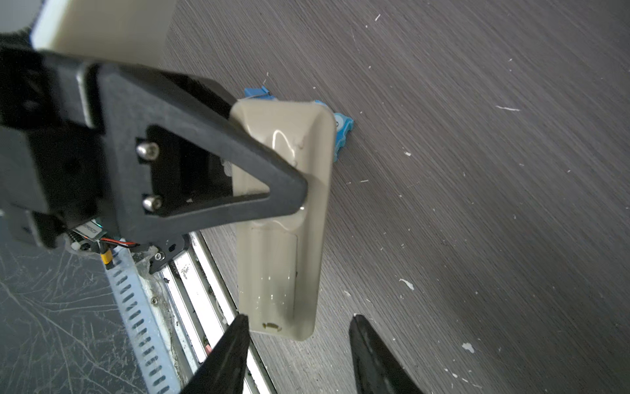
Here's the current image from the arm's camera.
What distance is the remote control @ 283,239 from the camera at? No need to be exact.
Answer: From the lens, the remote control @ 283,239 is about 11 centimetres away.
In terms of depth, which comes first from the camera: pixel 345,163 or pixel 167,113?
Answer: Between pixel 345,163 and pixel 167,113, the lens is nearest to pixel 167,113.
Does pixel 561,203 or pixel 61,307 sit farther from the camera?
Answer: Of pixel 561,203 and pixel 61,307, the more distant from the viewpoint is pixel 61,307.
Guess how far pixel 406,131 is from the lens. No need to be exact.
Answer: Pixel 406,131 has a depth from the camera of 26 centimetres.
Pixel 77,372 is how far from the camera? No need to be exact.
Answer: Pixel 77,372 has a depth from the camera of 27 centimetres.
